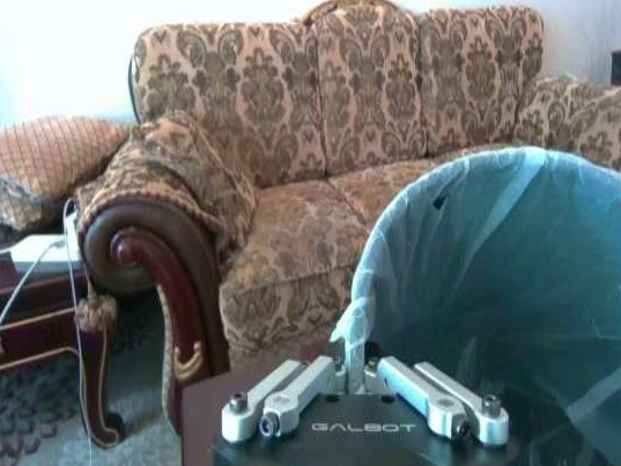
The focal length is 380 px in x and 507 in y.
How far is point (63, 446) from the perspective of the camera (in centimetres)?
133.6

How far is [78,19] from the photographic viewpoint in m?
1.637

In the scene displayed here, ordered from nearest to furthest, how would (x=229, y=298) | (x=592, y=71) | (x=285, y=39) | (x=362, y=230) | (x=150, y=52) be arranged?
(x=229, y=298)
(x=362, y=230)
(x=150, y=52)
(x=285, y=39)
(x=592, y=71)

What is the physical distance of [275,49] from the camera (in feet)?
5.306

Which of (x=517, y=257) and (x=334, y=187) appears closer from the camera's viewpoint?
(x=517, y=257)

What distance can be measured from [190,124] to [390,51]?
3.306 feet

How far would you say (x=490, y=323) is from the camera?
26.4cm

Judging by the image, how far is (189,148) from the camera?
1178 millimetres

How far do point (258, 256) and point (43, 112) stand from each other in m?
1.204

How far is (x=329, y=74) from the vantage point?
1.708m

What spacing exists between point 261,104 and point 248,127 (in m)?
0.096

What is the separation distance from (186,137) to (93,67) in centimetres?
83.3

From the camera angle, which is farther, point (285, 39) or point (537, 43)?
point (537, 43)

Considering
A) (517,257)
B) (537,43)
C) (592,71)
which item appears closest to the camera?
(517,257)

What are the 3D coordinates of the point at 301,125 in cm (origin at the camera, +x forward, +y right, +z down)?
(168.3, -4.0, -36.3)

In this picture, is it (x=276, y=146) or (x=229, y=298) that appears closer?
(x=229, y=298)

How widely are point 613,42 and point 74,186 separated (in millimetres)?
3310

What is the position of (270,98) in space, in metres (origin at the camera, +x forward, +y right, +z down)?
(1.625, -0.173, -0.435)

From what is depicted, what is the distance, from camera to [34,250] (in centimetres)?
113.7

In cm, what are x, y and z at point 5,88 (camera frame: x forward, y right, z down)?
(163.3, -127.3, -45.3)

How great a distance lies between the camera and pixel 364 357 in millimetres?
174

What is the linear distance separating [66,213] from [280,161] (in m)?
0.814

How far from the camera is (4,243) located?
1228mm
